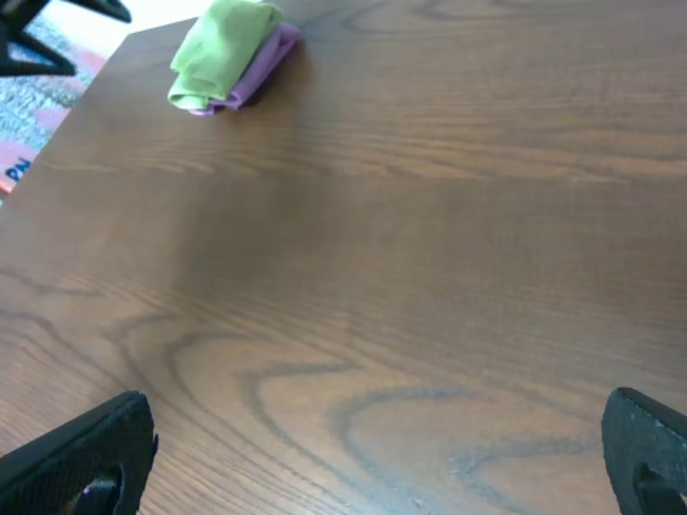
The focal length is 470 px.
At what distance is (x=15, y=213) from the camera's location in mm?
801

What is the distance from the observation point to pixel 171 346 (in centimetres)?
46.8

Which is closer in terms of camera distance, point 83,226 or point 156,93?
point 83,226

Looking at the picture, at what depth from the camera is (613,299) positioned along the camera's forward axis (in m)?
0.294

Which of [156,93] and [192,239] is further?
[156,93]

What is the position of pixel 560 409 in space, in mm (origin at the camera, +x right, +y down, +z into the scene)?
(134, 94, 279)

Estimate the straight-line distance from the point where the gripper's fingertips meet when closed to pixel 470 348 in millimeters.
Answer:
247

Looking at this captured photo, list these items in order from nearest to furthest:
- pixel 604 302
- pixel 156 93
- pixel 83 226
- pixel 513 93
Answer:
pixel 604 302 < pixel 513 93 < pixel 83 226 < pixel 156 93

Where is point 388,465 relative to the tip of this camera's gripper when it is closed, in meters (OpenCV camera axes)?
(0.025, 0.107, 0.219)

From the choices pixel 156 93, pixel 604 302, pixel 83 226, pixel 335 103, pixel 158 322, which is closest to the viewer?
pixel 604 302

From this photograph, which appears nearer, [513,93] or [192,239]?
[513,93]

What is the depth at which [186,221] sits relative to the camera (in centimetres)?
55.9

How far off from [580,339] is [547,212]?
10.2 cm

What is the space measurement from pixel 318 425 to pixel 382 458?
5.9 centimetres

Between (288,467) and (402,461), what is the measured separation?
0.300 ft

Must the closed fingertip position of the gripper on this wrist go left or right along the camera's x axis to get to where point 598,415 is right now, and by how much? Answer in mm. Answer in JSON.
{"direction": "right", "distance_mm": 147}

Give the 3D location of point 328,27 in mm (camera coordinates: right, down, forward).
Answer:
(-19, -310, 624)

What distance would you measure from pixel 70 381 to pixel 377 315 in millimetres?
362

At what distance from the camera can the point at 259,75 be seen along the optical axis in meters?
0.609

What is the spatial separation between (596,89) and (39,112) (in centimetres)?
116.7

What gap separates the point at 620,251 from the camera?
0.305m

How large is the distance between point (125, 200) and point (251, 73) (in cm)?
24.5

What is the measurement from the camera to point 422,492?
0.966 ft

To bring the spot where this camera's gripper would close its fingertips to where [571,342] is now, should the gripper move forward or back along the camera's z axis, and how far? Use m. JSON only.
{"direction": "forward", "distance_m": 0.199}

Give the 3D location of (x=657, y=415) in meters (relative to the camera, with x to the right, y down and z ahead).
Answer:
(0.053, 0.027, 0.075)

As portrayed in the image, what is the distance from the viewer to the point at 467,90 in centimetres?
44.6

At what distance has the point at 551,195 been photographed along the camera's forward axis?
35.0cm
